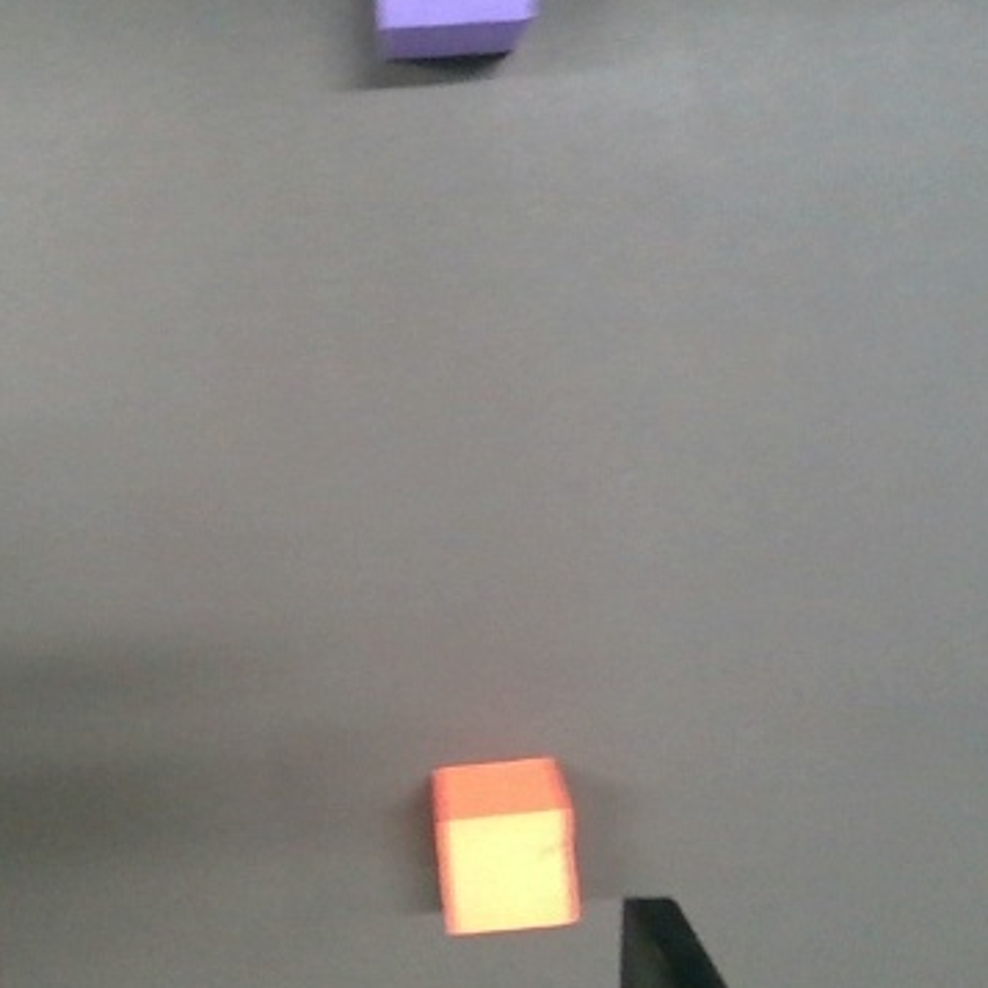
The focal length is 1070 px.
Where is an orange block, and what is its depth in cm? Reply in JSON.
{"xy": [506, 859], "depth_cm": 52.6}
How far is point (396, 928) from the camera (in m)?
0.600
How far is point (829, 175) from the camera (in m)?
0.502
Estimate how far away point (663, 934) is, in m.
0.136
